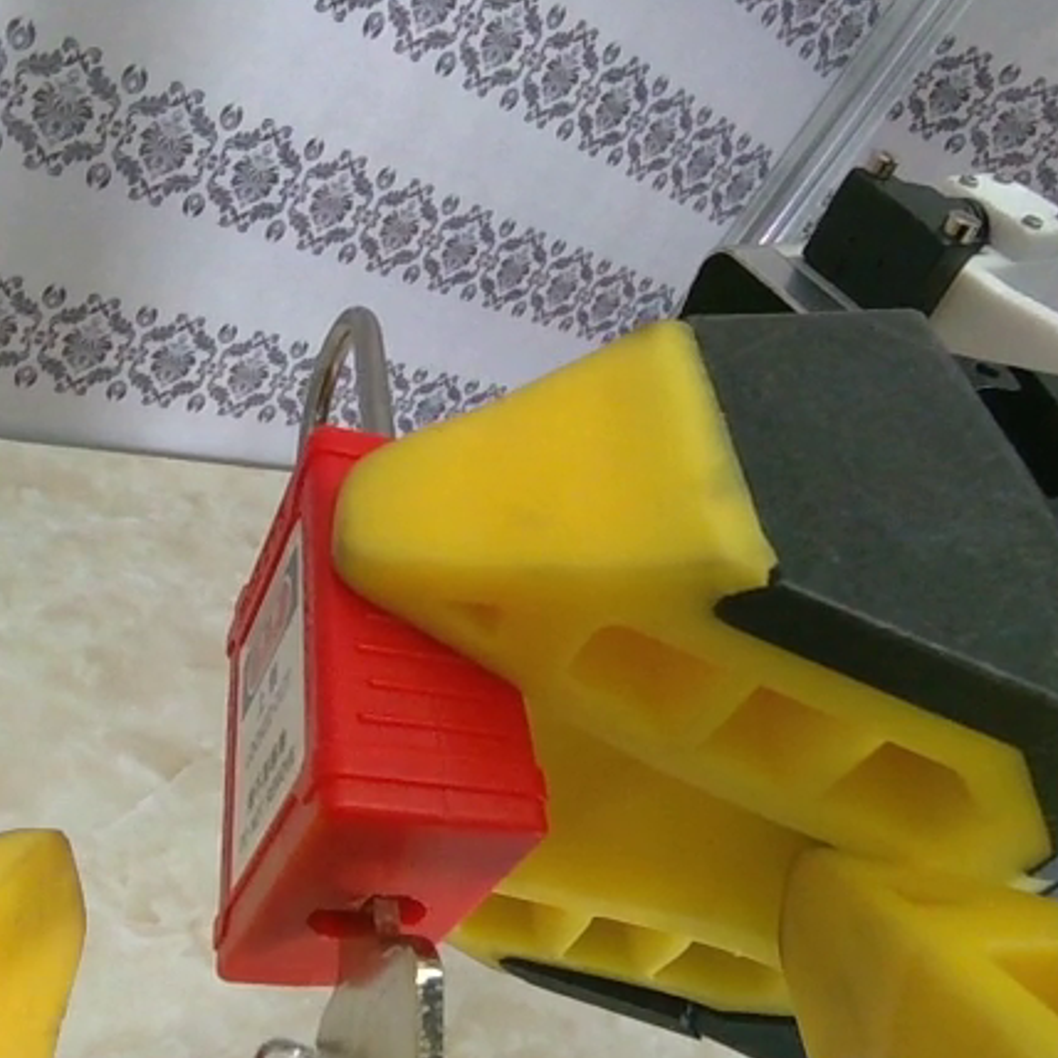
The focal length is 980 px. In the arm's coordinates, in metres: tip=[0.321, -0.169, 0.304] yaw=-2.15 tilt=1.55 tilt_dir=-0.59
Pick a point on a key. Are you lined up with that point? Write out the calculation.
Key: pixel (384, 1046)
Where the gripper would land if lowered straight down: (434, 884)
Gap right in the picture ≈ -0.002 m
Gap up in the picture ≈ -0.014 m
Picture right, in the arm's axes = (cos(yaw), sin(yaw)) = (cos(-2.15), sin(-2.15)) = (-0.547, -0.837)
Picture up, in the arm's axes = (-sin(yaw), cos(yaw)) = (0.837, -0.547)
Move = gap right × picture right + gap up × picture up = -0.002 × (-0.547, -0.837) + (-0.014) × (0.837, -0.547) = (-0.011, 0.009) m
Target = tip + move = (0.321, -0.169) + (-0.011, 0.009) = (0.310, -0.160) m
Length of the move = √((-0.011)² + 0.009²) = 0.014 m
Lined up (within 0.02 m)? 0.014 < 0.02, so yes
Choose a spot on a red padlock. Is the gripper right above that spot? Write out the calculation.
Red padlock: pixel (369, 770)
Where the gripper would land if lowered straight down: (434, 884)
Gap right in the picture ≈ -0.015 m
Gap up in the picture ≈ -0.008 m (measured parallel to the ground, though from here the point appears above the landing spot)
Picture right, in the arm's axes = (cos(yaw), sin(yaw)) = (cos(-2.15), sin(-2.15)) = (-0.547, -0.837)
Picture up, in the arm's axes = (-sin(yaw), cos(yaw)) = (0.837, -0.547)
Move = gap right × picture right + gap up × picture up = -0.015 × (-0.547, -0.837) + (-0.008) × (0.837, -0.547) = (0.002, 0.017) m
Target = tip + move = (0.321, -0.169) + (0.002, 0.017) = (0.323, -0.152) m
Length of the move = √(0.002² + 0.017²) = 0.017 m
Lined up (within 0.02 m)? 0.017 < 0.02, so yes
